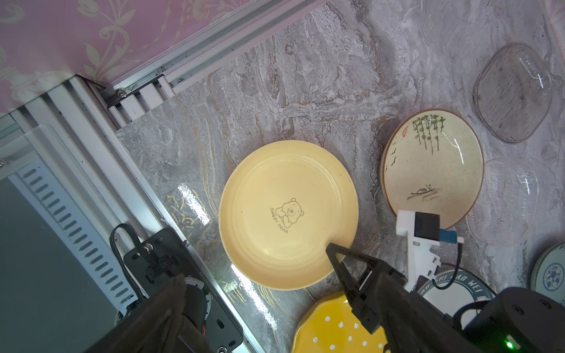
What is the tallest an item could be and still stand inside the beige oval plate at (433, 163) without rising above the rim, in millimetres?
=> 24
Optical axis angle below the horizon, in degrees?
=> 80
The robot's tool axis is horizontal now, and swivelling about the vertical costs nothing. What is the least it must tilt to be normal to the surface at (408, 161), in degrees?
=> 89
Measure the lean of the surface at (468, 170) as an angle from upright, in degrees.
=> 42
